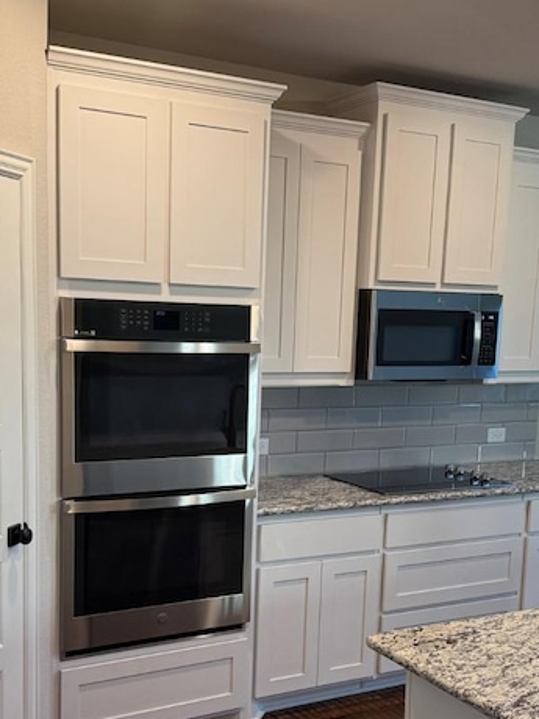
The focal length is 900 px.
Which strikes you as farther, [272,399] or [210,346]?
[272,399]

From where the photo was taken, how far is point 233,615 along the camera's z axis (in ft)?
11.0

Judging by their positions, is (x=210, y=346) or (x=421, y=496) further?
(x=421, y=496)

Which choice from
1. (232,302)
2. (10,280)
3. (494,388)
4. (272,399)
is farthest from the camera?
(494,388)

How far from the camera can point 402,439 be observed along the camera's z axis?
14.6ft

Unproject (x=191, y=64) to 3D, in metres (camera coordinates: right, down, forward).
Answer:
(-0.32, -1.20, 3.88)

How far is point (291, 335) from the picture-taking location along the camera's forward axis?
3.71 meters

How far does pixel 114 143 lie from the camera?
3059 millimetres

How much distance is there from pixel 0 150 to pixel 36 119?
0.85 ft

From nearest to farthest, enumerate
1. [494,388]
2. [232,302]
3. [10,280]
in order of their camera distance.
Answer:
1. [10,280]
2. [232,302]
3. [494,388]

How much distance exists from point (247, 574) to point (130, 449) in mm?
691

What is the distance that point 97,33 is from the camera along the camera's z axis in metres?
3.59

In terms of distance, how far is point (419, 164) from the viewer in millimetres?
3869

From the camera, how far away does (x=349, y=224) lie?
380cm

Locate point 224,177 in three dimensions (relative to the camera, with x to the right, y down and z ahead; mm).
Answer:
(-159, -632, 3261)

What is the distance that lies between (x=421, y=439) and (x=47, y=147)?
7.83 ft

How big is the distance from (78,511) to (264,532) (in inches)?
30.6

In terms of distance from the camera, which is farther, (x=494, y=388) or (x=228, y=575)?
(x=494, y=388)

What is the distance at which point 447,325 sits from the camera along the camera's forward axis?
4028 mm

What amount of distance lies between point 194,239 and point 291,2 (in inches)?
32.6

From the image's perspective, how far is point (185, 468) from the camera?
3185 millimetres

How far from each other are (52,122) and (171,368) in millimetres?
871

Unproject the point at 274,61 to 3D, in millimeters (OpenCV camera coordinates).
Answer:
(20, -1211, 3856)
